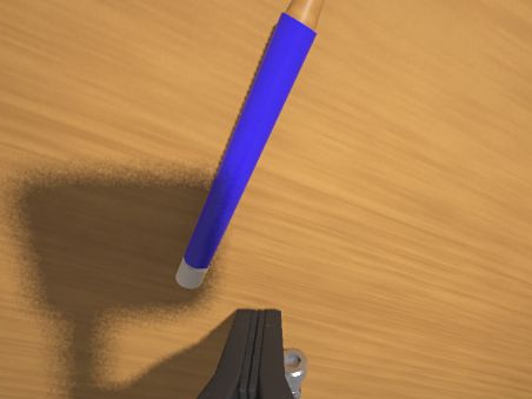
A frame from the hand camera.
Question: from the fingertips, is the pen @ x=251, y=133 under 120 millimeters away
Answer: Yes

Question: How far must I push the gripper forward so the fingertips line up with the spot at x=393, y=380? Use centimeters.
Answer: Around 1.4 centimeters

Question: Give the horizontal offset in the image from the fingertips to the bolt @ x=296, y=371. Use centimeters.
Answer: Right: 1.4 centimeters

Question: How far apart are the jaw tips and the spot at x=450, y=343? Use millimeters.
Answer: Around 85 millimeters

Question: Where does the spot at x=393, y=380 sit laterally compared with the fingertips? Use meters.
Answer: Right: 0.062 meters

